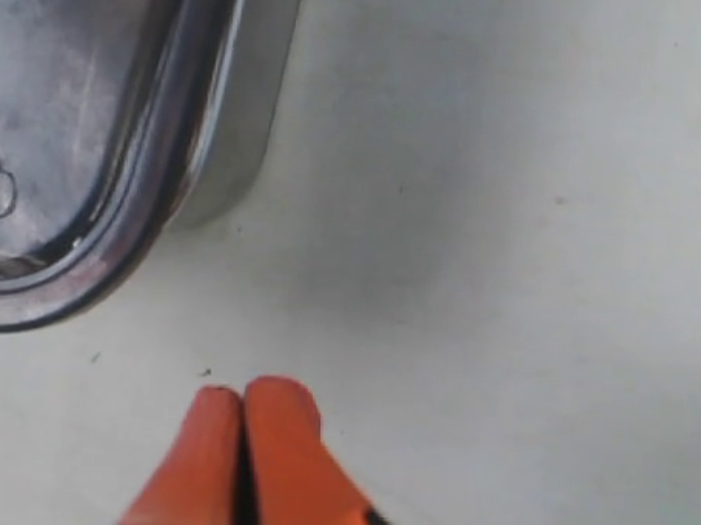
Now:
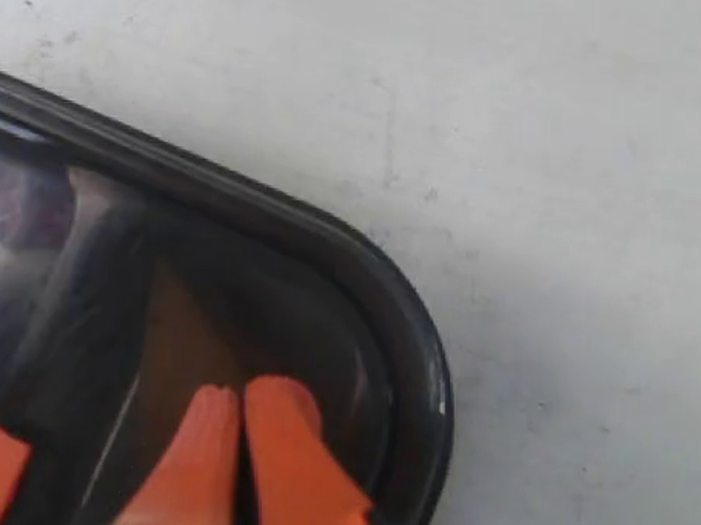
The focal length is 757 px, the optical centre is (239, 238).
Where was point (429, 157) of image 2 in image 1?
out of view
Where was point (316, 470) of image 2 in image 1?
on the gripper
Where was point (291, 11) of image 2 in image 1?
out of view
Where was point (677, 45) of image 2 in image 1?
out of view
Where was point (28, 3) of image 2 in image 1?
out of view
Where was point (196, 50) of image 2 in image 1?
out of view
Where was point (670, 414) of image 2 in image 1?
out of view
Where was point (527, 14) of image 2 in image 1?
out of view
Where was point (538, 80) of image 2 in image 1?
out of view
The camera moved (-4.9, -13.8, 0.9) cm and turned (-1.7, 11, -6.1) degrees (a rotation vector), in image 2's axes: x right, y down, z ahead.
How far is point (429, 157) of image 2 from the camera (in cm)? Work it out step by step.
Match in image 1: out of view, so can't triangulate
Depth by eye ≈ 20.9 cm
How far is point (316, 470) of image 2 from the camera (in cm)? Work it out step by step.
Match in image 1: it moves with the camera, so can't triangulate
Depth by eye ≈ 8.9 cm
